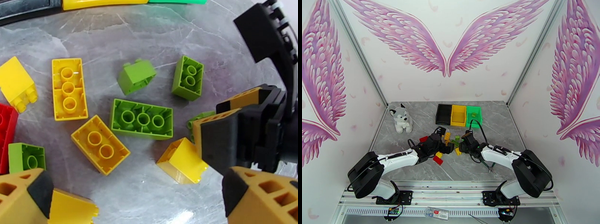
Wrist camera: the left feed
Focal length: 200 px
The side of the gripper that the yellow brick @ (72, 213) is on is the left.
The approach depth from the fingertips to the yellow brick @ (72, 213) is about 10 millimeters.
